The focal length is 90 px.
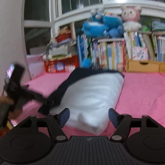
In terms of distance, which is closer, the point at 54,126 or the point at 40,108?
the point at 54,126

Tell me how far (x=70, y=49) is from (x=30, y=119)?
2.189ft

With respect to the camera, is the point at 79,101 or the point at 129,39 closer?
the point at 79,101

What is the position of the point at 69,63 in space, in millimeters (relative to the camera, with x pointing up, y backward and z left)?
(154, -767, 106)

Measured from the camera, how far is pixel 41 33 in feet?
2.688

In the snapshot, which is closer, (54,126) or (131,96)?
(54,126)

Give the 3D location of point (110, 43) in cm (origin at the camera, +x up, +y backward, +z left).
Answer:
(29.0, -64.8, -20.1)

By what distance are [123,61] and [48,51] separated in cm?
70.5

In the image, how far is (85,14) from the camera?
76.2 centimetres

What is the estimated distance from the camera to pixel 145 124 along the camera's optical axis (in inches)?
2.42

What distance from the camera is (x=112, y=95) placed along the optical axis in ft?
0.920

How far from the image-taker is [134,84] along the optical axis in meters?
0.419

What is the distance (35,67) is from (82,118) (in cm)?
74.7

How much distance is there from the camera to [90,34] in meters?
0.650

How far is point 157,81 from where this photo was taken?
15.95 inches

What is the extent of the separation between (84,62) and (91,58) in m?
0.096

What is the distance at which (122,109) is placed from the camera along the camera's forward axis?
27.4 centimetres

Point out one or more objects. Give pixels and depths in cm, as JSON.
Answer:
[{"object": "white garment", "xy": [91, 96], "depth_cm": 27.9}]
